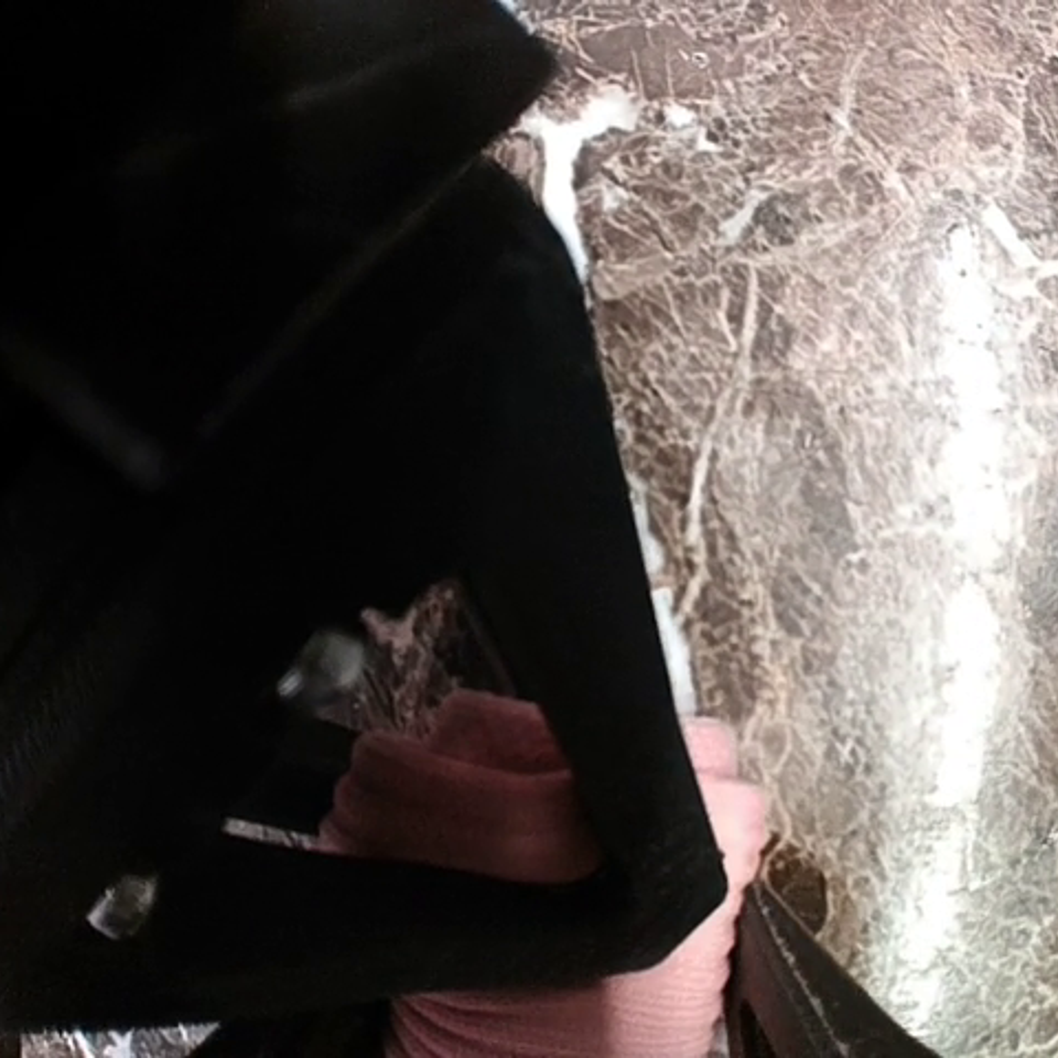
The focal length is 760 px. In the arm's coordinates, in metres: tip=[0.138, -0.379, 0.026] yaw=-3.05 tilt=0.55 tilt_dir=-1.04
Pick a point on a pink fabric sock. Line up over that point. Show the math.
Pink fabric sock: at (477, 799)
Going straight down, the gripper lands at: (551, 927)
Error right in the image ≈ 0.000 m
Error up in the image ≈ 0.026 m
Image right, in the arm's axes = (cos(yaw), sin(yaw)) = (cos(-3.05), sin(-3.05)) = (-0.996, -0.091)
Image up, in the arm's axes = (-sin(yaw), cos(yaw)) = (0.091, -0.996)
Move = error right × image right + error up × image up = 0.000 × (-0.996, -0.091) + 0.026 × (0.091, -0.996) = (0.002, -0.026) m
Goal = tip + move = (0.138, -0.379) + (0.002, -0.026) = (0.140, -0.405) m
Length of the move = √(0.002² + (-0.026)²) = 0.026 m
Lined up to begin with (within 0.02 m)? 0.026 ≥ 0.02, so no
